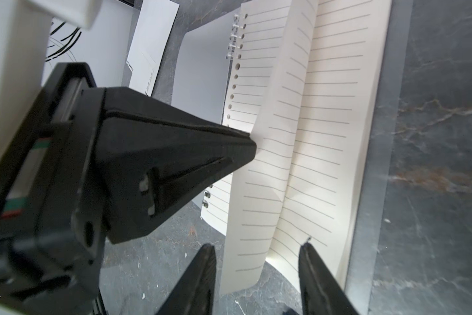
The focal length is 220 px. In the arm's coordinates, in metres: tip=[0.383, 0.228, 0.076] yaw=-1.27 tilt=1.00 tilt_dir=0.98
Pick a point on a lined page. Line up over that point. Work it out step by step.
Lined page: pixel (259, 181)
Where the gripper would land: (328, 234)
Gap right in the picture ≈ -0.033 m
Gap up in the picture ≈ 0.030 m
Picture right, in the arm's axes = (cos(yaw), sin(yaw)) = (cos(-1.27), sin(-1.27)) = (0.296, -0.955)
Picture up, in the arm's axes = (-sin(yaw), cos(yaw)) = (0.955, 0.296)
Move = gap right · picture right + gap up · picture up = -0.033 · (0.296, -0.955) + 0.030 · (0.955, 0.296) = (0.019, 0.040) m
New position = tip + move = (0.383, 0.228) + (0.019, 0.040) = (0.402, 0.268) m
Distance to move = √(0.019² + 0.040²) = 0.044 m
Already lined up (within 0.02 m)? 0.044 ≥ 0.02, so no
